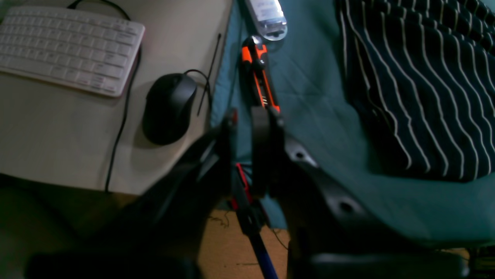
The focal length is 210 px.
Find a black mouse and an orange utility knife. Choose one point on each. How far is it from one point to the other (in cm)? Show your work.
Black mouse: pixel (168, 106), depth ≈ 27.6 cm
Orange utility knife: pixel (258, 73), depth ≈ 31.3 cm
Gap in the image plane ≈ 13.2 cm
Depth gap = 31.3 − 27.6 = 3.7 cm
Total distance = √(gap in the image plane² + depth gap²) = √(13.2² + 3.7²) = 13.7 cm
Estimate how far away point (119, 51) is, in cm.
31.0
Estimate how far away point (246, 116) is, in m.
0.31
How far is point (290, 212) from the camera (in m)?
0.09
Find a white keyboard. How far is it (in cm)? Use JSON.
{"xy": [66, 46], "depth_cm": 31.7}
